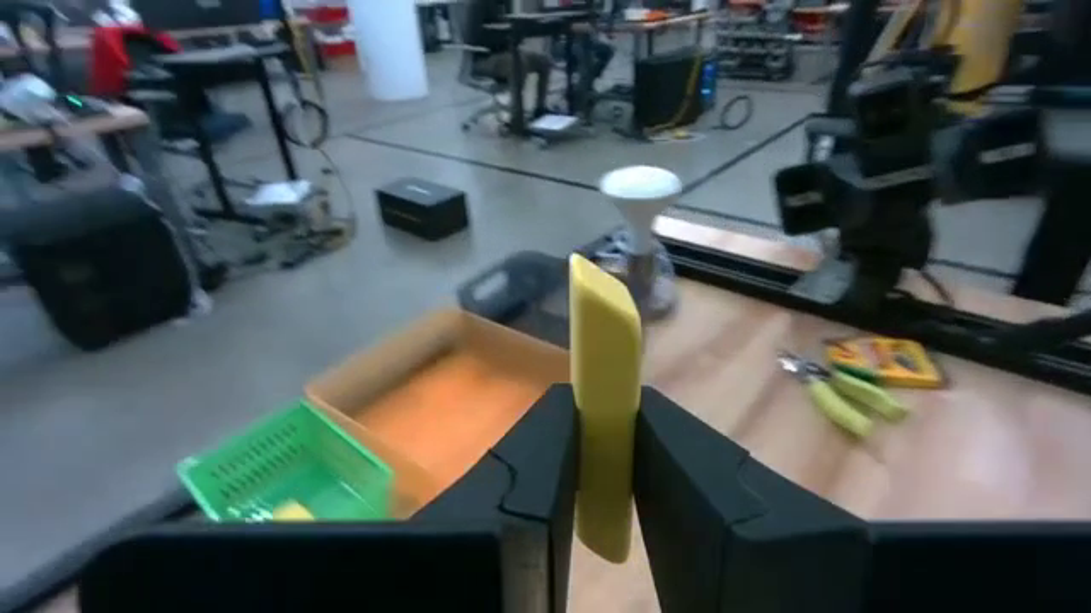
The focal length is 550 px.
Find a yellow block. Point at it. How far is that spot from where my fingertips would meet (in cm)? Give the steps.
Where the fingertips would meet: pixel (602, 410), depth: about 11.0 cm
Yellow block: pixel (602, 401), depth: about 9.4 cm
Ahead = object depth - fingertip depth = 9.4 - 11.0 = -1.6 cm
Right of the fingertips: about -0.1 cm
Down from the fingertips: about -0.4 cm
Total distance = sqrt(ahead^2 + right^2 + down^2) = sqrt((-1.6)^2 + (-0.1)^2 + (-0.4)^2) = 1.7 cm
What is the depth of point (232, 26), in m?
2.802
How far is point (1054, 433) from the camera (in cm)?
53.8
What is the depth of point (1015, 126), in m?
0.409
